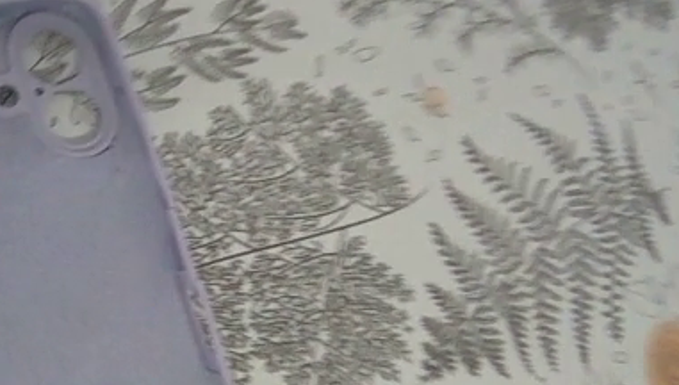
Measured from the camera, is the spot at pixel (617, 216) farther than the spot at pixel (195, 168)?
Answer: yes
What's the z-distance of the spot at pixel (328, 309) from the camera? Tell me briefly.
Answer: Approximately 0.244 m.
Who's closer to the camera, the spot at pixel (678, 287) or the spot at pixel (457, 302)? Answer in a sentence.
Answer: That's the spot at pixel (457, 302).
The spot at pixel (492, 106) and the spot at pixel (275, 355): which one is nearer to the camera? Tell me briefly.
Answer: the spot at pixel (275, 355)
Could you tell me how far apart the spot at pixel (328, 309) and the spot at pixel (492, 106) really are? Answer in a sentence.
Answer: It comes to 0.110 m.
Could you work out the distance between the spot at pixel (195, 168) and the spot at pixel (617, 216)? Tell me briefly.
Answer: About 0.191 m apart.
